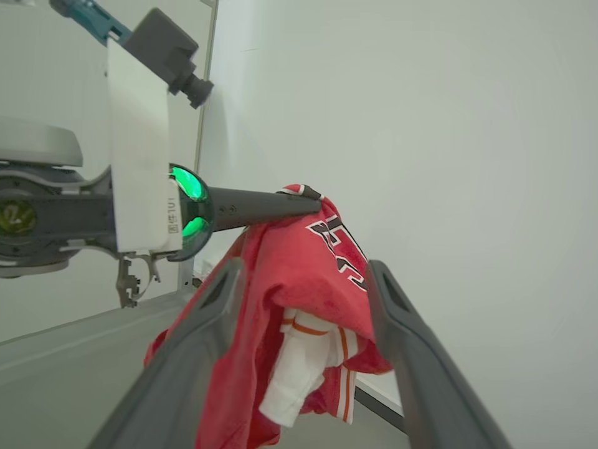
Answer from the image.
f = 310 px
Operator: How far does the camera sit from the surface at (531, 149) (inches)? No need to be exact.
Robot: Roughly 20 inches.
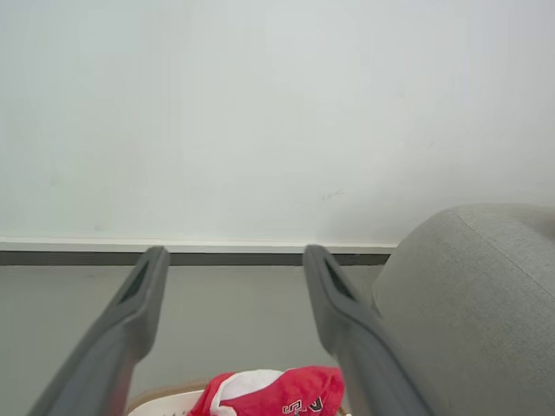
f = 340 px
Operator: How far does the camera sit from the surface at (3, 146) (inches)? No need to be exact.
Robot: Roughly 20 inches.
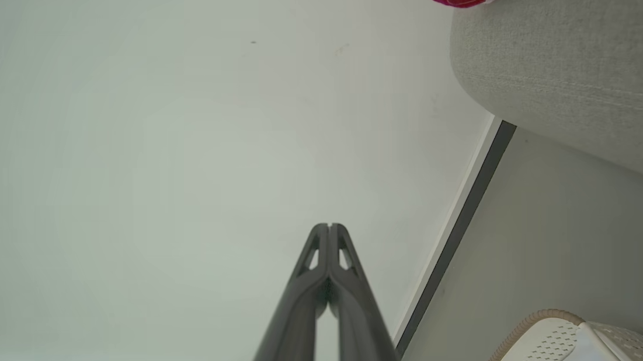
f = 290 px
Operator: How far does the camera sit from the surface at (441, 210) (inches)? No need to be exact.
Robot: Roughly 28 inches.
